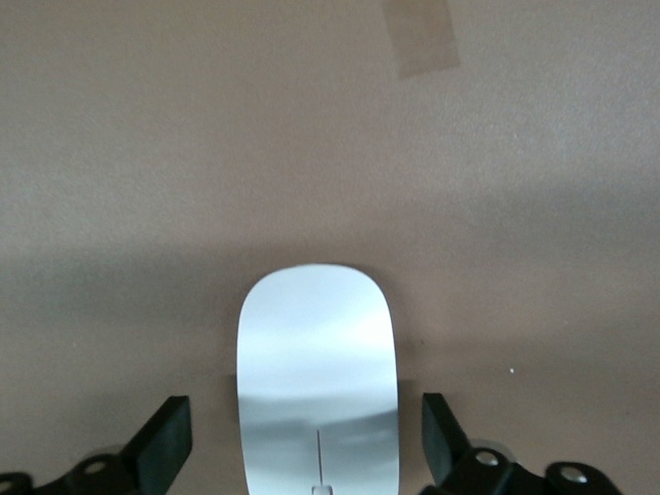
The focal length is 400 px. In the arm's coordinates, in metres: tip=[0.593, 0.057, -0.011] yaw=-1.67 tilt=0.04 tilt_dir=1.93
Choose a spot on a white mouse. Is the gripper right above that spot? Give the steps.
White mouse: pixel (318, 383)
Going straight down, the gripper lands at: (308, 403)
Gap right in the image: about 0.006 m
Gap up in the image: about 0.014 m
Image right, in the arm's axes = (cos(yaw), sin(yaw)) = (cos(-1.67), sin(-1.67)) = (-0.099, -0.995)
Image up, in the arm's axes = (-sin(yaw), cos(yaw)) = (0.995, -0.099)
Move = gap right * image right + gap up * image up = 0.006 * (-0.099, -0.995) + 0.014 * (0.995, -0.099) = (0.013, -0.007) m
Goal = tip + move = (0.593, 0.057) + (0.013, -0.007) = (0.606, 0.050) m
Length of the move = sqrt(0.013^2 + (-0.007)^2) = 0.015 m
Lined up (within 0.02 m)? 0.015 < 0.02, so yes
